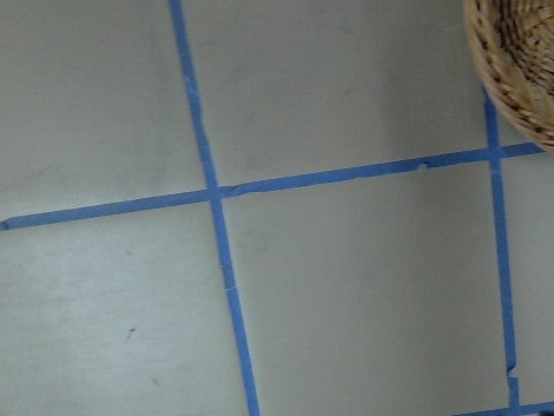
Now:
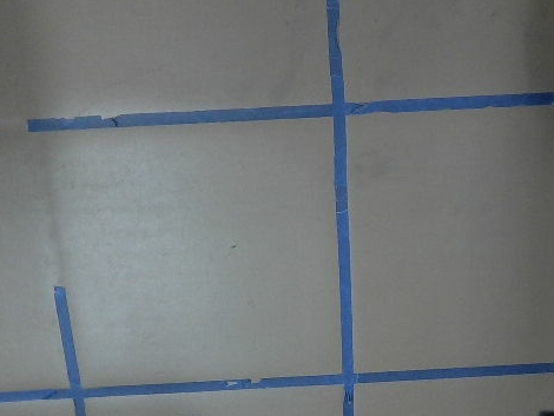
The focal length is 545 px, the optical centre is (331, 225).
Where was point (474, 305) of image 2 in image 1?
[372, 366]
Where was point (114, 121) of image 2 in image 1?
[5, 225]
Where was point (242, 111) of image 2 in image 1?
[122, 204]
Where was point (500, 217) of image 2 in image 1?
[384, 280]
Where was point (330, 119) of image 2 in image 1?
[207, 203]
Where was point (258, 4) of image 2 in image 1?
[125, 105]
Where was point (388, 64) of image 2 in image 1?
[255, 147]
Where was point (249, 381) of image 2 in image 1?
out of view
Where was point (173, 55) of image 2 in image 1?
[52, 159]
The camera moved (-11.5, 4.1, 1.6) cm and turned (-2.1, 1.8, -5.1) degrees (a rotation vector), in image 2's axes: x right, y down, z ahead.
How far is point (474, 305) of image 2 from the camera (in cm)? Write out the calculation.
In image 1: (372, 366)
Lens distortion: small
With the camera's turn undone = (372, 366) rotated by (2.1, -1.8, 5.1) degrees = (343, 347)
Shift in x = 343 − 474 = -131 px
Pixels from centre = 343 − 331 = 12 px
Depth = (focal length × move right − pixels from centre × move ahead) ÷ shift = (545 × (-11.5) − 12 × 1.6) ÷ (-131) = (-6267.5 − 19.2) ÷ (-131) = -6286.7 ÷ (-131) = 48.0 cm
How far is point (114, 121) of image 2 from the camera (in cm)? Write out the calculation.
In image 1: (5, 225)
Lens distortion: small
With the camera's turn undone = (5, 225) rotated by (2.1, -1.8, 5.1) degrees = (-17, 174)
Shift in x = -17 − 114 = -131 px
Pixels from centre = -17 − 331 = -348 px
Depth = (focal length × move right − pixels from centre × move ahead) ÷ shift = (545 × (-11.5) − (-348) × 1.6) ÷ (-131) = (-6267.5 − (-556.8)) ÷ (-131) = -5710.7 ÷ (-131) = 43.6 cm
